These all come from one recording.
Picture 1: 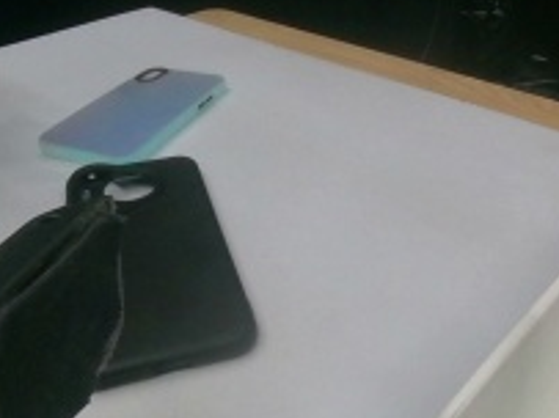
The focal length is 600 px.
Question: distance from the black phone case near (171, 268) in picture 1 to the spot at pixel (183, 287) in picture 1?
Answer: 1.5 cm

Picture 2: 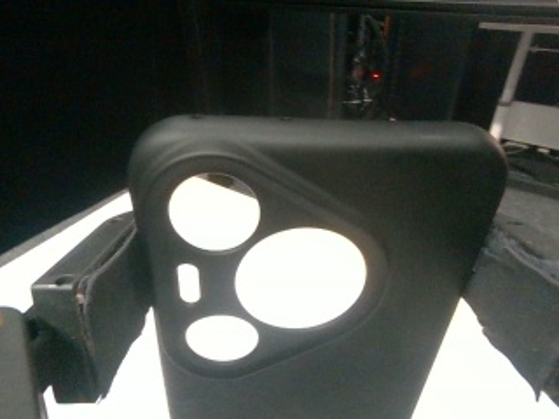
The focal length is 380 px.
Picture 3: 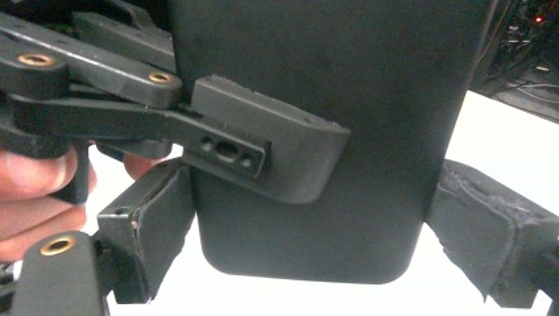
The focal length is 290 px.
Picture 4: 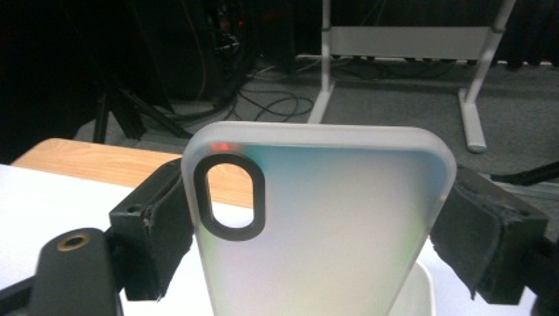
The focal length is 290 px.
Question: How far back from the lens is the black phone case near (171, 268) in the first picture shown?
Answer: 28.7 cm

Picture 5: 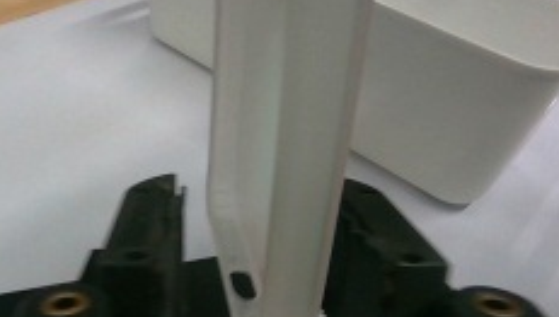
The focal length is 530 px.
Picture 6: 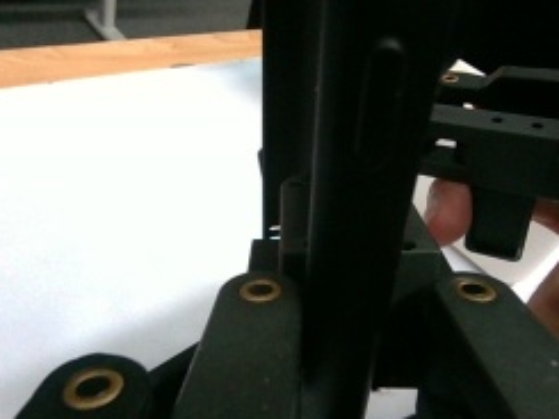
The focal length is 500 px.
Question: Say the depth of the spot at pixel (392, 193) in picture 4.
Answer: 7.2 cm

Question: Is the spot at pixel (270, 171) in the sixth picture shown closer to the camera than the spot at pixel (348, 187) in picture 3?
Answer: No

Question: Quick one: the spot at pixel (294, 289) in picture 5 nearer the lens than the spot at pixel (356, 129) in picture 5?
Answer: Yes

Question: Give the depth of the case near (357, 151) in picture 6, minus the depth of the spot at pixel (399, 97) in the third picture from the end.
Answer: -157.8 cm

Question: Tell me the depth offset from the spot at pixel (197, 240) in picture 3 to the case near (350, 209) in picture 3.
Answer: -17.1 cm

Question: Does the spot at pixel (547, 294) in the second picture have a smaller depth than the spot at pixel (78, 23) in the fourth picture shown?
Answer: Yes

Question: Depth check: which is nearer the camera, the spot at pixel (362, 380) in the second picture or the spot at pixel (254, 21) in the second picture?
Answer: The spot at pixel (362, 380) in the second picture

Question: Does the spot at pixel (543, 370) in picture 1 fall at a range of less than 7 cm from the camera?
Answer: No

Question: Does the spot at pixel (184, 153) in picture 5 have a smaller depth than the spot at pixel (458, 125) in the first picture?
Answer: Yes

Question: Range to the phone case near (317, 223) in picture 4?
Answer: 7.7 cm

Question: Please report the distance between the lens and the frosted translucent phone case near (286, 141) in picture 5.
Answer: 7.1 cm

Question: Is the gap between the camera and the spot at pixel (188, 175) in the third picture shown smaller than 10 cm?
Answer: Yes

